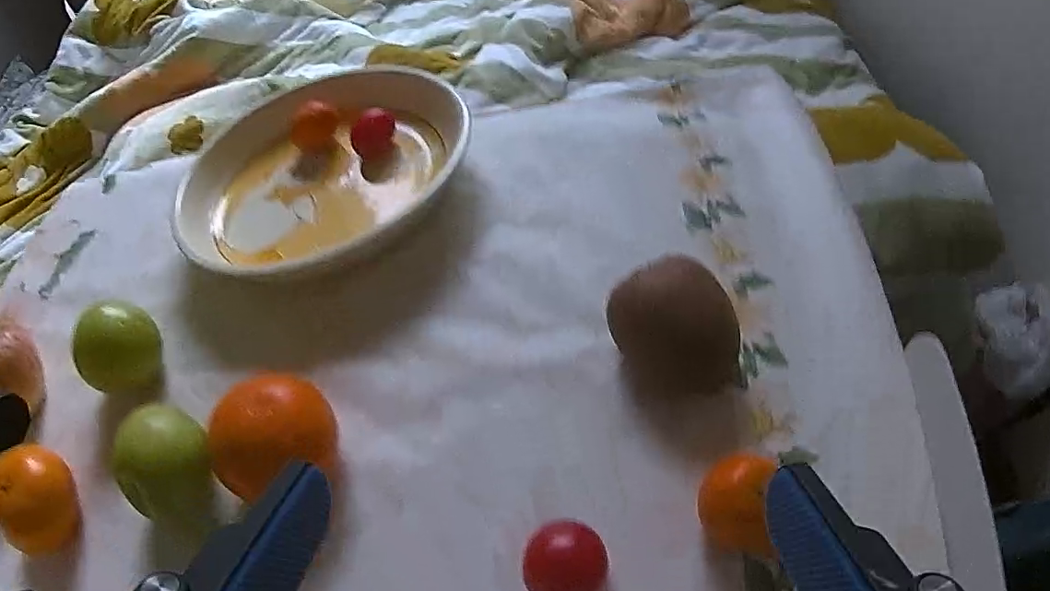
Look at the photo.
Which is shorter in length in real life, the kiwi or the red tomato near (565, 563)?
The red tomato.
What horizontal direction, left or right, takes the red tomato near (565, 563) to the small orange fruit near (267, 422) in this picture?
Left.
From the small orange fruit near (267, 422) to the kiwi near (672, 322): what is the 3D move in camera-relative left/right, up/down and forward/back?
6.3 inches right, 1.5 inches up, 1.1 inches forward.
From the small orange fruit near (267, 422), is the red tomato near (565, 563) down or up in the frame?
Down.
